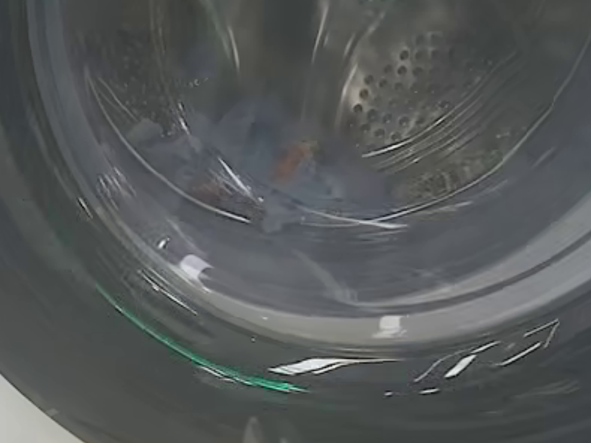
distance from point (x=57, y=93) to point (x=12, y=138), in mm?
32 millimeters
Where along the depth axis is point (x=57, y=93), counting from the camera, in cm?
34.9 centimeters
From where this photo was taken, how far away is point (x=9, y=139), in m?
0.333 meters
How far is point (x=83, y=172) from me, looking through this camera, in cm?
36.2 centimeters
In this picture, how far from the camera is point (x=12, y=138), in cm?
33.5 centimeters
